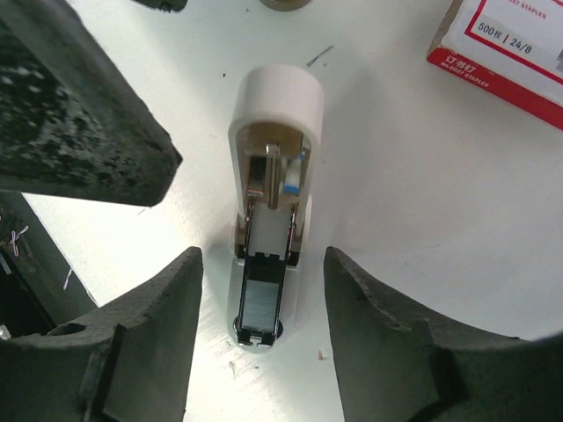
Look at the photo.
Find which of the point at (157, 161) and the point at (211, 182) lies farther from the camera. Answer: point at (211, 182)
Tell me the distance from the viewpoint to the table located at (437, 229). Give it in inches. Answer: 6.0
Where along the depth axis is the point at (120, 201), counting from the camera (inches)? Answer: 2.4
Of the point at (441, 218) and the point at (273, 171), which sits deeper in the scene? Answer: point at (441, 218)
